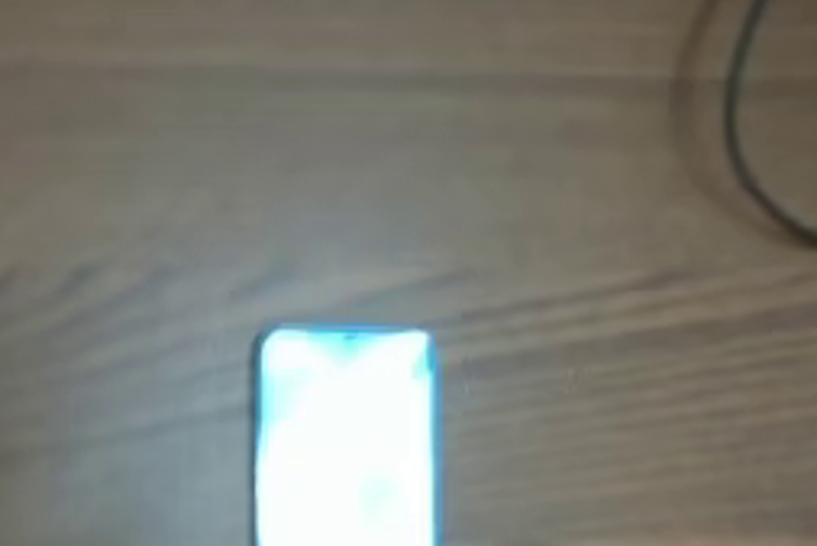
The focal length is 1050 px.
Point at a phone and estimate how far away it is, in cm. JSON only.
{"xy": [343, 376], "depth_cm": 43.6}
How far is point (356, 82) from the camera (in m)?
0.467
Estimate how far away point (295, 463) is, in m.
0.428
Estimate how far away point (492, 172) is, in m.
0.471
